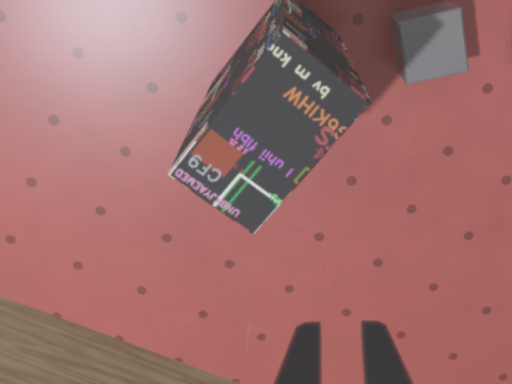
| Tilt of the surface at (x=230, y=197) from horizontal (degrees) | 0° |
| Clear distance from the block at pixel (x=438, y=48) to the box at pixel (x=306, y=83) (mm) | 30 millimeters |
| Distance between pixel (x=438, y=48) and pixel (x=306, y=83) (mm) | 141 millimeters |
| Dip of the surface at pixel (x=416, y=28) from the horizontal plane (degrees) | 0° |
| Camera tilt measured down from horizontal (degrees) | 66° |
